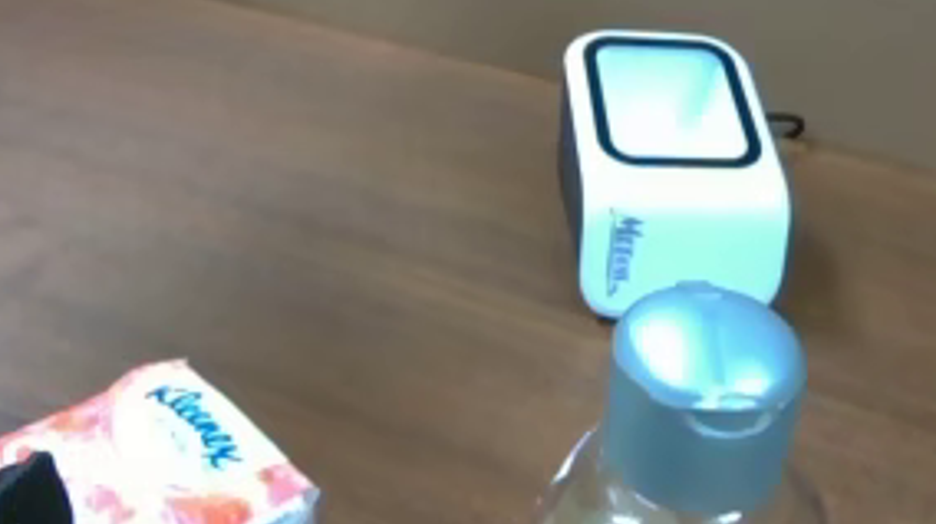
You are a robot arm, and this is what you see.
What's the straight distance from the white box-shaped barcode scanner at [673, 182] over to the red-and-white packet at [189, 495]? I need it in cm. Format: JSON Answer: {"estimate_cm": 27.4}
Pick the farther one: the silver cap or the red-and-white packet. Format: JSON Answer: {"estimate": "red-and-white packet"}
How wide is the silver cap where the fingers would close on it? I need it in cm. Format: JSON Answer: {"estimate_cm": 2.9}
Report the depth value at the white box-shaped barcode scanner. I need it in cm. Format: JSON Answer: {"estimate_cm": 44.5}
